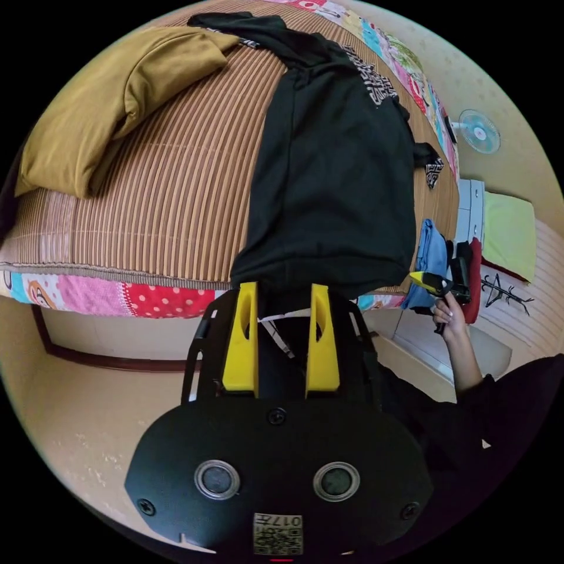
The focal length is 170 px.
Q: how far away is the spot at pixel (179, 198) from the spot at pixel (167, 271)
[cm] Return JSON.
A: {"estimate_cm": 8.7}
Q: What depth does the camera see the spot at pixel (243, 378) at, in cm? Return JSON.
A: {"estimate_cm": 6.4}
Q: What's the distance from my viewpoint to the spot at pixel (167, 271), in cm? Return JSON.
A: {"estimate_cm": 16.7}
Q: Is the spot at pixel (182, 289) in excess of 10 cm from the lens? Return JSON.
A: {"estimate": true}
